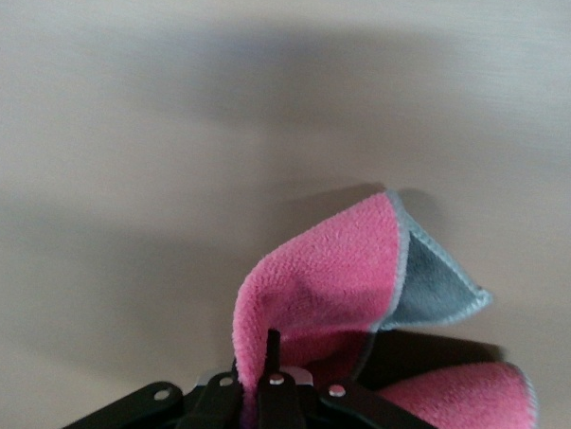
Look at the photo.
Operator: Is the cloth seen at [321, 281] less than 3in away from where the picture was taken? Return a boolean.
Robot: false
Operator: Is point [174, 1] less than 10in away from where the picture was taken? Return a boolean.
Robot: true
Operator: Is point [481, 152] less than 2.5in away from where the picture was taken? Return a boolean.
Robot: false
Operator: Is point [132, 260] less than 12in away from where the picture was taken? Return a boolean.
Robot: true
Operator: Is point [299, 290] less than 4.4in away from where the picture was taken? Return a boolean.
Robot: false
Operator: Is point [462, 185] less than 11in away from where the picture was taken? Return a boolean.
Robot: true
